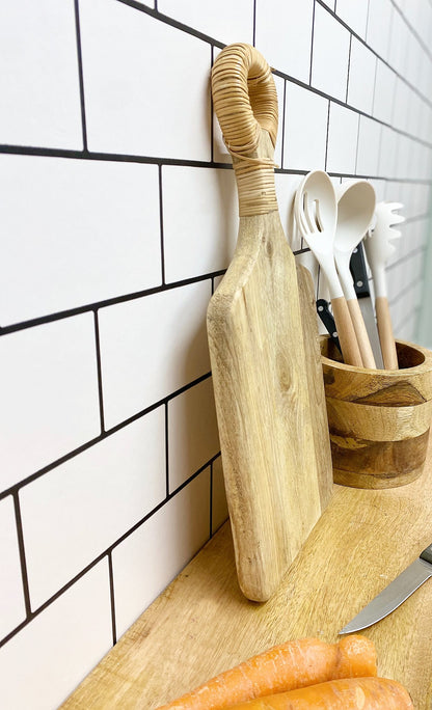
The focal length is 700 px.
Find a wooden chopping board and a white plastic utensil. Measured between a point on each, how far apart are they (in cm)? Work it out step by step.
Wooden chopping board: pixel (266, 360), depth ~ 52.9 cm
White plastic utensil: pixel (321, 245), depth ~ 68.2 cm
Offset across the image ~ 12.8 cm
Depth offset = 68.2 - 52.9 = 15.3 cm
Straight-line distance = sqrt(offset across the image**2 + depth offset**2) = sqrt(12.8**2 + 15.3**2) = 19.9 cm
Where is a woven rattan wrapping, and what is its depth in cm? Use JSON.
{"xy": [247, 123], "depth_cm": 49.8}
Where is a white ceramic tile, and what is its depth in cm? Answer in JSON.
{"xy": [90, 502], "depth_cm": 45.1}
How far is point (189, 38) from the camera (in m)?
0.478
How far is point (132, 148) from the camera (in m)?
0.442
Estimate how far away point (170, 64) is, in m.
0.463
